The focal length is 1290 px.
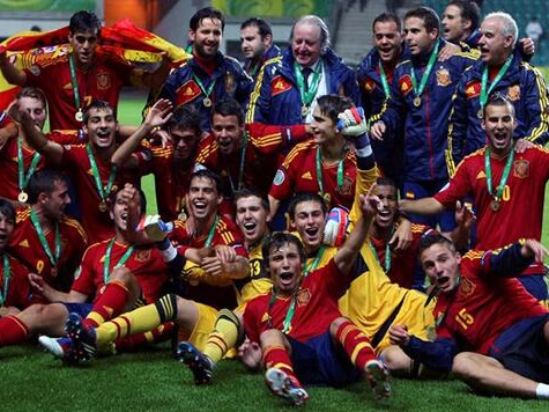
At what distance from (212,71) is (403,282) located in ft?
6.55

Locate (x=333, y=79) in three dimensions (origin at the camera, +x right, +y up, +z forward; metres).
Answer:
(0.39, 0.83, 8.43)

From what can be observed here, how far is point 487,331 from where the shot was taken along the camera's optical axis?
21.3ft

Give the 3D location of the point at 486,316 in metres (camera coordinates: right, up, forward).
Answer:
(1.06, -0.56, 6.50)

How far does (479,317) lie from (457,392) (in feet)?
1.34

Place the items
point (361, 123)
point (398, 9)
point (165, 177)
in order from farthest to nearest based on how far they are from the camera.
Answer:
1. point (398, 9)
2. point (165, 177)
3. point (361, 123)

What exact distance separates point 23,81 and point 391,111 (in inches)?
96.1

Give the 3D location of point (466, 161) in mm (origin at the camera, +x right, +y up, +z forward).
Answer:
(1057, 245, 7109)

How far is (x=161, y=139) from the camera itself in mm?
8168

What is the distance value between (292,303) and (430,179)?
2.19 m

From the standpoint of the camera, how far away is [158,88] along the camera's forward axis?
8.79m

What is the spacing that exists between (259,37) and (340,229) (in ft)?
9.53

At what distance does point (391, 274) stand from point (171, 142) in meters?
1.62

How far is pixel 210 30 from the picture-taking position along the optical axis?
8.44m

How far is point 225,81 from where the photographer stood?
8.70 metres

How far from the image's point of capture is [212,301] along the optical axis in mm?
7436

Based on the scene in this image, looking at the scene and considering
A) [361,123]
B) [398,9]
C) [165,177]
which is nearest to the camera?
[361,123]

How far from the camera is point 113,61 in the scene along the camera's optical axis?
8.62m

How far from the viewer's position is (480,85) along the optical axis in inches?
320

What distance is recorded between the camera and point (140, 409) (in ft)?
19.5

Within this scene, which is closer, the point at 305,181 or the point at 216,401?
the point at 216,401
